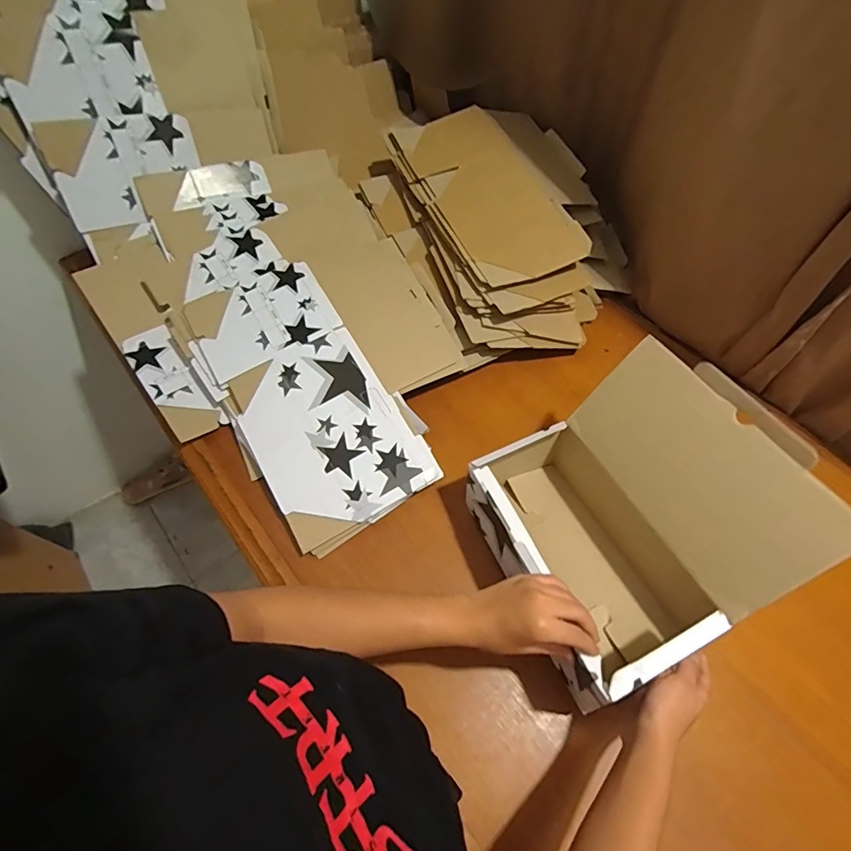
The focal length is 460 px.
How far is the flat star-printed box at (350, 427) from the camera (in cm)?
65.7
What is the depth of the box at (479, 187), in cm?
79.5
